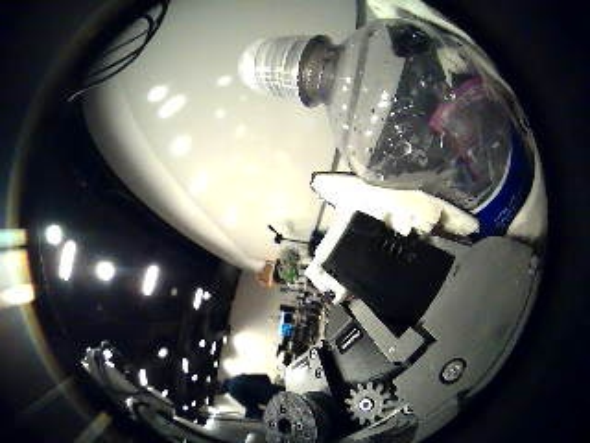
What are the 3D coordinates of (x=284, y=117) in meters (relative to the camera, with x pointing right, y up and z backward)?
(-0.026, 0.399, -0.474)

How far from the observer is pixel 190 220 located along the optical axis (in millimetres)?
1917

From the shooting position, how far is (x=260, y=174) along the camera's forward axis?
78.7cm

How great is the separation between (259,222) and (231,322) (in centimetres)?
662.5

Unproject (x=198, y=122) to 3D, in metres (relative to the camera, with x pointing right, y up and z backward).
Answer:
(-0.466, 0.479, -0.523)

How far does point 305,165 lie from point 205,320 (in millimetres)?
6233

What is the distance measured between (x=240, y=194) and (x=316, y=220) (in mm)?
621

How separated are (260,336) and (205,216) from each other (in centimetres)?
609.7

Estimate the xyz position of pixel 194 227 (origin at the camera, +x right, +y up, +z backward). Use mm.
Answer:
(-1761, -172, -2221)

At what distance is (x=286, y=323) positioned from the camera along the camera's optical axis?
15.752ft

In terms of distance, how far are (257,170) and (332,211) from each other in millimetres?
564

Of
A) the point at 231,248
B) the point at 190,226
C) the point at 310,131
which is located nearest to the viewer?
the point at 310,131

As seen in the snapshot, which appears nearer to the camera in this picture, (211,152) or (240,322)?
(211,152)

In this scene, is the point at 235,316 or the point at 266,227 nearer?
the point at 266,227

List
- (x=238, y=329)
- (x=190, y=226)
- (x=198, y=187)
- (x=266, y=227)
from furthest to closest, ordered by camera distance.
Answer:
(x=238, y=329), (x=190, y=226), (x=266, y=227), (x=198, y=187)

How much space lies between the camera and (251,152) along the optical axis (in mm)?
659

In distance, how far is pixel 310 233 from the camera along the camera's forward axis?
4.366 feet

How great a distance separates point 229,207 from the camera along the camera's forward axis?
1.234 meters

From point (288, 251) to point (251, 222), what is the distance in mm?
561

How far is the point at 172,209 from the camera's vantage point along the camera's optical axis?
1.725 m

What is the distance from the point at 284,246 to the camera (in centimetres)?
177.7

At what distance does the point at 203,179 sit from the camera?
0.941m

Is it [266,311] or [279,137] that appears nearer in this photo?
[279,137]
